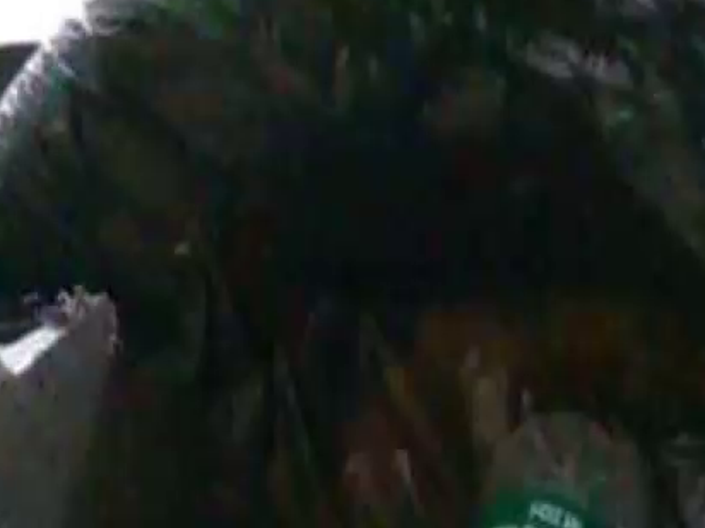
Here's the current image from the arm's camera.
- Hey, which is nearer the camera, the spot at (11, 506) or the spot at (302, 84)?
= spot at (11, 506)
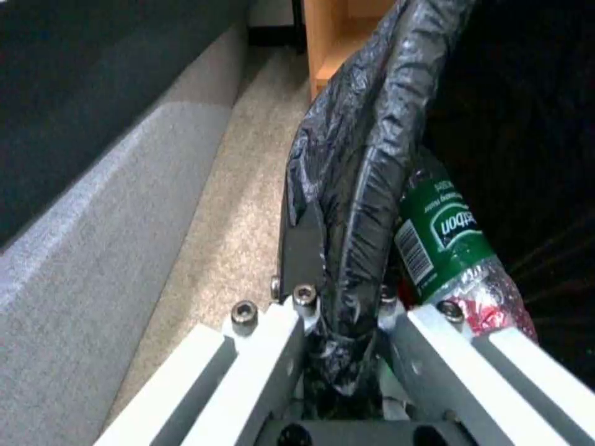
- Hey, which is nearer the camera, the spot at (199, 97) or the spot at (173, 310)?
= spot at (173, 310)
